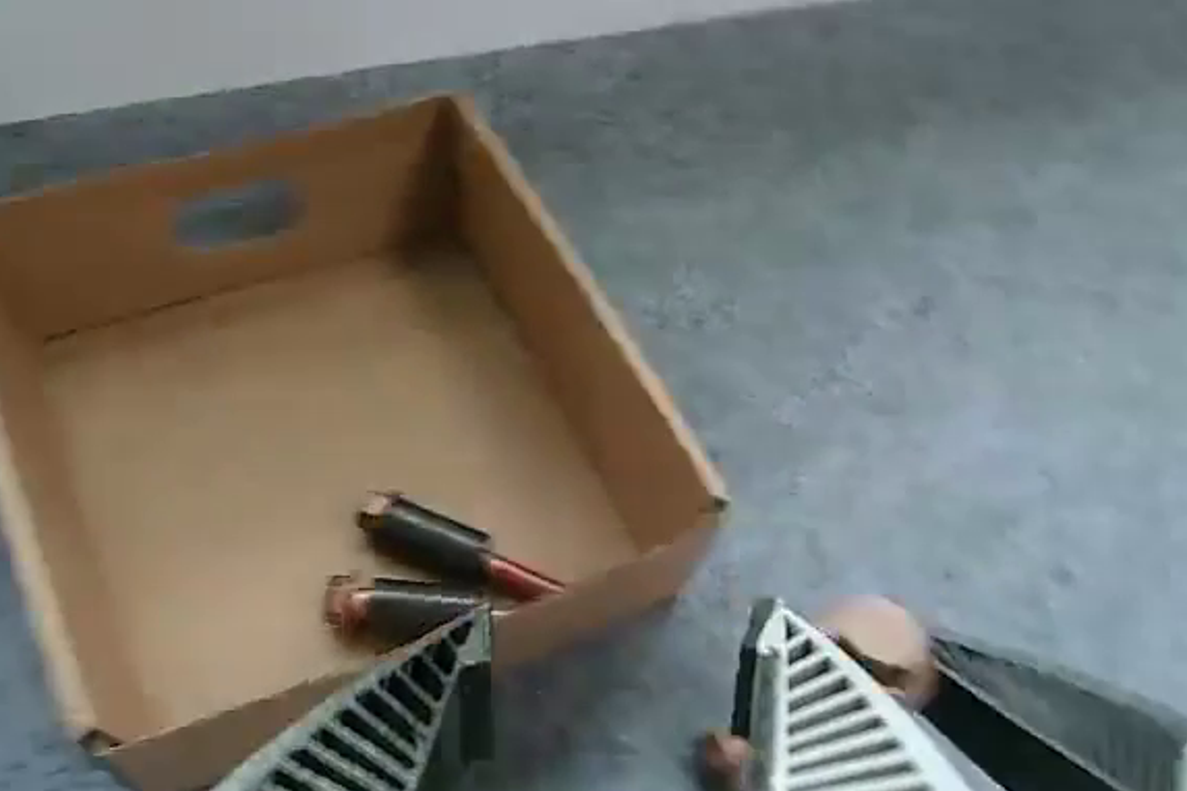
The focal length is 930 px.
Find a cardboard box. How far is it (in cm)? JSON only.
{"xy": [193, 386], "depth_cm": 36.0}
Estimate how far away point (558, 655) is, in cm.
31.4
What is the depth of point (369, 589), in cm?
30.1
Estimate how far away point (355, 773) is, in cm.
9.6
